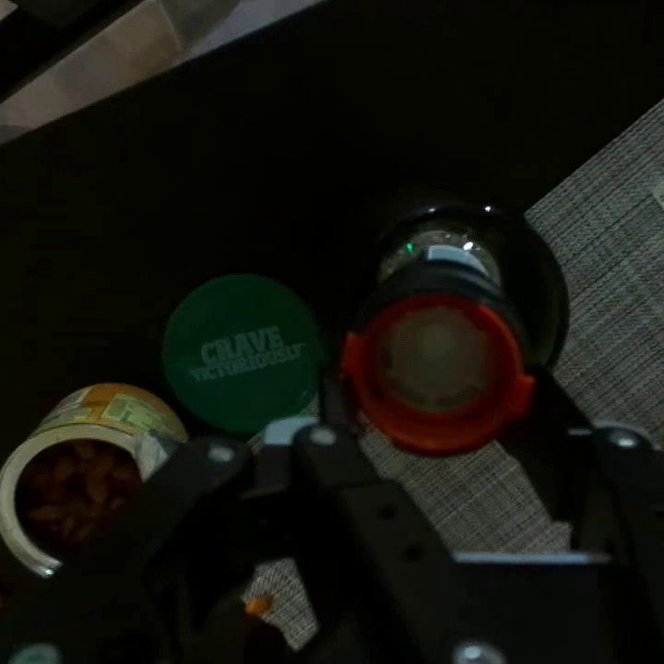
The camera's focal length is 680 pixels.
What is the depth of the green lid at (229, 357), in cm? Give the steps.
Physical span ≈ 8.9 cm
Endpoints: (169, 385), (314, 320)
Apparent span = √((314 − 169)² + (385 − 320)²) = 159 px
Distance from the camera = focal length × physical span / apparent span = 680 × 8.9 / 159 = 38.1 cm
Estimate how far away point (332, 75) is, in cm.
33.9
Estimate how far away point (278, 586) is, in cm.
42.2
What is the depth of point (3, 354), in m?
0.371
